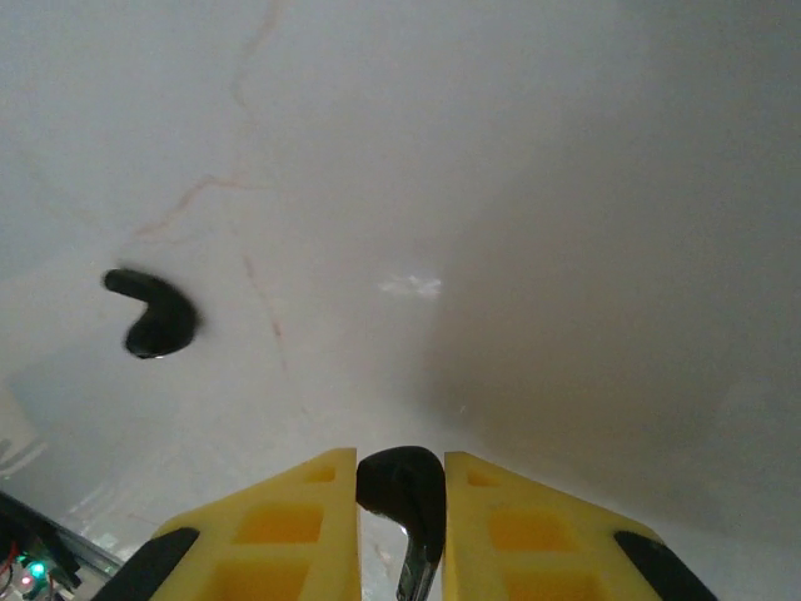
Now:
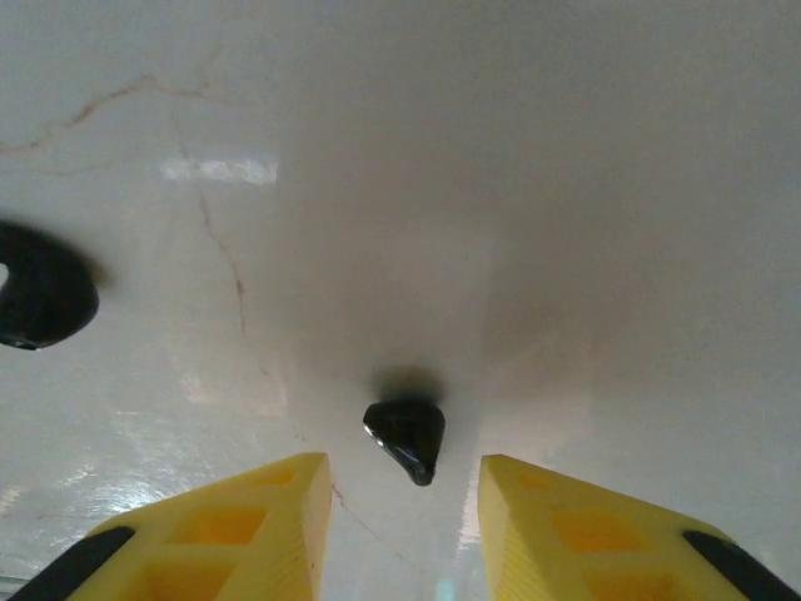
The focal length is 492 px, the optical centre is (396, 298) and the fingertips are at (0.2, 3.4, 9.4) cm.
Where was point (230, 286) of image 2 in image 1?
[270, 326]
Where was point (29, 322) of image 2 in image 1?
[149, 339]
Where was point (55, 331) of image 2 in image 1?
[161, 346]
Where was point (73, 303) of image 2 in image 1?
[177, 329]
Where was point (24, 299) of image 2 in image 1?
[149, 324]
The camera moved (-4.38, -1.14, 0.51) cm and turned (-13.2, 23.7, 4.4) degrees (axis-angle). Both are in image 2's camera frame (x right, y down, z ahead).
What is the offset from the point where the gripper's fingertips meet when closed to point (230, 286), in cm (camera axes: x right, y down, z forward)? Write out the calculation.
Match in image 1: (270, 326)
Lens distortion: small
Without the rotation = (270, 326) rotated by (13.2, -23.7, -4.4) degrees = (5, 225)
Parallax in x = 5 - 230 = -225 px
Pixels from centre = 5 - 396 = -391 px
Depth = (focal length × move right - pixels from centre × move ahead) / parallax = (492 × (-4.38) - (-391) × 0.51) / (-225) = (-2154.96 - (-199.41)) / (-225) = -1955.55 / (-225) = 8.7 cm
Right of the camera = (x - centre x) × depth / focal length = (230 - 396) × 8.7 / 492 = -2.9 cm
Down from the camera = (y - centre y) × depth / focal length = (286 - 298) × 8.7 / 492 = -0.2 cm
Offset = (right, down, depth) - fingertips = (-2.9, -0.2, 8.7) - (0.2, 3.4, 9.4) = (-3.1, -3.6, -0.7) cm
Between the fingers? no
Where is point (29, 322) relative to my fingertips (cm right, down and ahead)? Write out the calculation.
Match in image 1: (149, 339)
Lens distortion: small
Without the rotation = (149, 339) rotated by (13.2, -23.7, -4.4) degrees = (-198, 254)
Parallax in x = -198 - 29 = -227 px
Pixels from centre = -198 - 396 = -594 px
Depth = (focal length × move right - pixels from centre × move ahead) / parallax = (492 × (-4.38) - (-594) × 0.51) / (-227) = (-2154.96 - (-302.94)) / (-227) = -1852.02 / (-227) = 8.2 cm
Right of the camera = (x - centre x) × depth / focal length = (29 - 396) × 8.2 / 492 = -6.1 cm
Down from the camera = (y - centre y) × depth / focal length = (322 - 298) × 8.2 / 492 = 0.4 cm
Offset = (right, down, depth) - fingertips = (-6.1, 0.4, 8.2) - (0.2, 3.4, 9.4) = (-6.3, -3.0, -1.2) cm
Between the fingers? no
